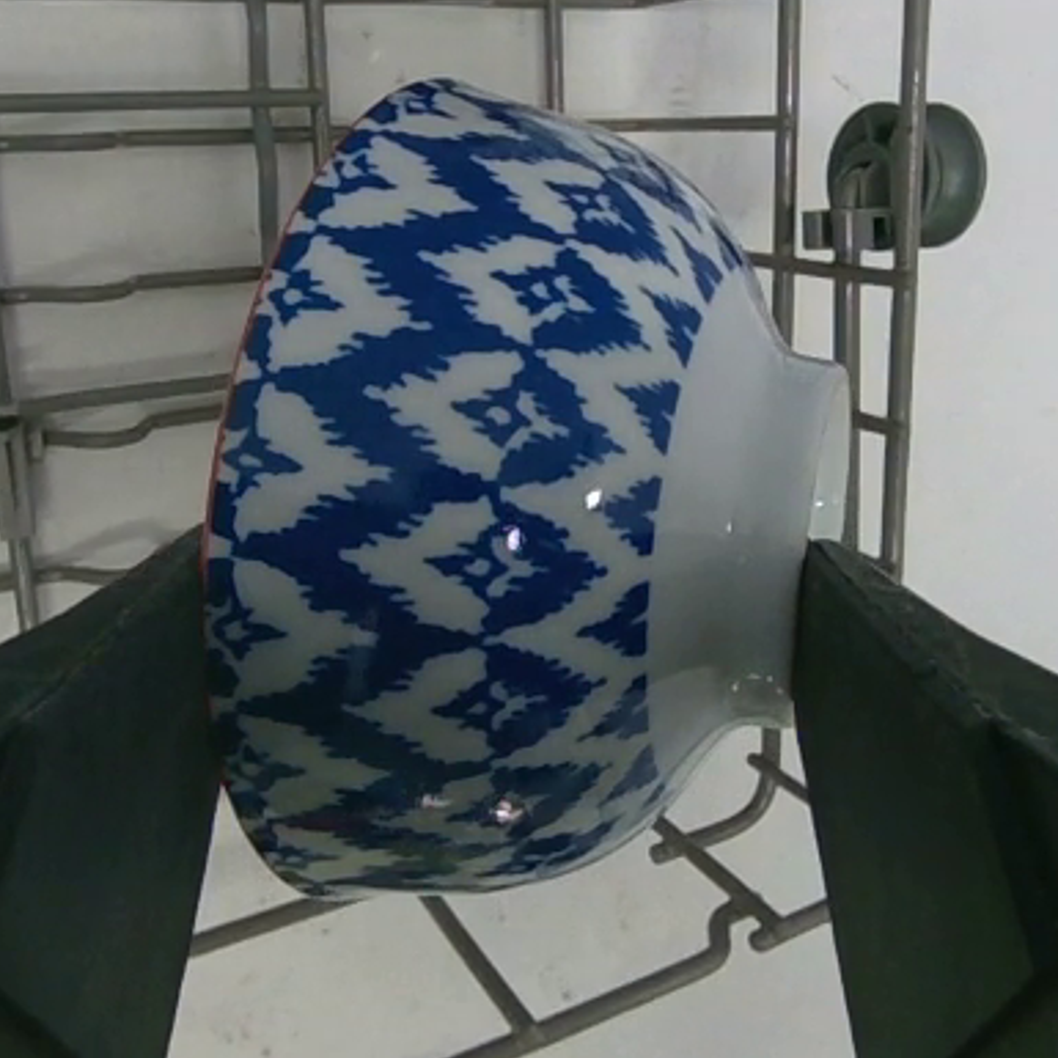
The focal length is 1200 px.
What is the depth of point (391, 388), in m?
0.113
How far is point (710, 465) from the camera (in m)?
0.123
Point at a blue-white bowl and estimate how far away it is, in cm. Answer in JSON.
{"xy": [531, 457], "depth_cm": 11.3}
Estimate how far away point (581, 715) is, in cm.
11.8
